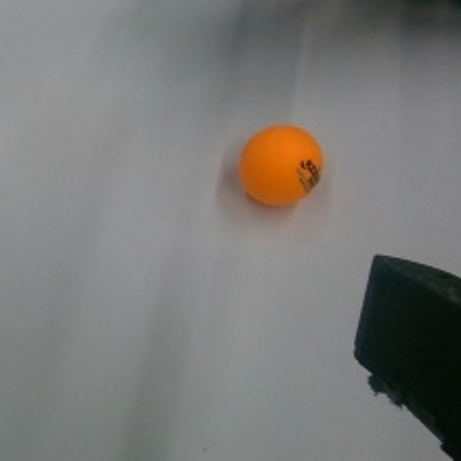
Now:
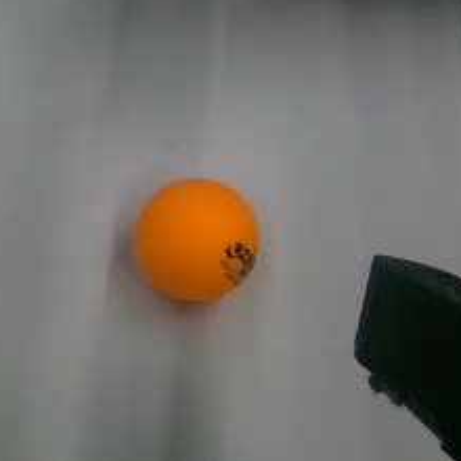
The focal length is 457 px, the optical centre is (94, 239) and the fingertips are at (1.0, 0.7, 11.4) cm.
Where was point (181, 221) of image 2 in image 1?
[271, 146]
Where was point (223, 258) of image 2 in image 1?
[298, 168]
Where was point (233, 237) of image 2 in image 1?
[305, 156]
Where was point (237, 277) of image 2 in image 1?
[307, 184]
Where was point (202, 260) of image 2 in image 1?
[283, 169]
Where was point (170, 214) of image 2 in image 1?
[264, 142]
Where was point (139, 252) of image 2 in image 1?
[240, 169]
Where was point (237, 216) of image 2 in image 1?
[309, 145]
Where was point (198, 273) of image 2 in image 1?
[280, 178]
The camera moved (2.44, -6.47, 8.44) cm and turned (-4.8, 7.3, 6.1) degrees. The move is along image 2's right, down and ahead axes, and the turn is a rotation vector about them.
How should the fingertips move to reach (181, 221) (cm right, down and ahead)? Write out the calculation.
Match in image 1: (271, 146)
Lens distortion: small
Corrected for the turn = (271, 146) rotated by (4.8, -7.3, -6.1) degrees = (197, 95)
Disparity in y = 95 - 221 = -126 px
Pixels from centre = 95 - 239 = -144 px
Depth = (focal length · move down - pixels from centre · move ahead) / disparity = (457 · (-6.47) - (-144) · 8.44) / (-126) = (-2956.79 - (-1215.36)) / (-126) = -1741.43 / (-126) = 13.8 cm
Right of the camera = (x - centre x) · depth / focal length = (181 - 94) · 13.8 / 457 = 2.6 cm
Down from the camera = (y - centre y) · depth / focal length = (221 - 239) · 13.8 / 457 = -0.5 cm
Offset = (right, down, depth) - fingertips = (2.6, -0.5, 13.8) - (1.0, 0.7, 11.4) = (1.6, -1.2, 2.4) cm
Is that point where the fingertips would close? no
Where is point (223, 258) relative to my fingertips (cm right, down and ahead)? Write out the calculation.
Match in image 1: (298, 168)
Lens distortion: small
Corrected for the turn = (298, 168) rotated by (4.8, -7.3, -6.1) degrees = (224, 115)
Disparity in y = 115 - 258 = -143 px
Pixels from centre = 115 - 239 = -124 px
Depth = (focal length · move down - pixels from centre · move ahead) / disparity = (457 · (-6.47) - (-124) · 8.44) / (-143) = (-2956.79 - (-1046.56)) / (-143) = -1910.23 / (-143) = 13.4 cm
Right of the camera = (x - centre x) · depth / focal length = (223 - 94) · 13.4 / 457 = 3.8 cm
Down from the camera = (y - centre y) · depth / focal length = (258 - 239) · 13.4 / 457 = 0.6 cm
Offset = (right, down, depth) - fingertips = (3.8, 0.6, 13.4) - (1.0, 0.7, 11.4) = (2.8, -0.1, 2.0) cm
Is that point where the fingertips would close? no
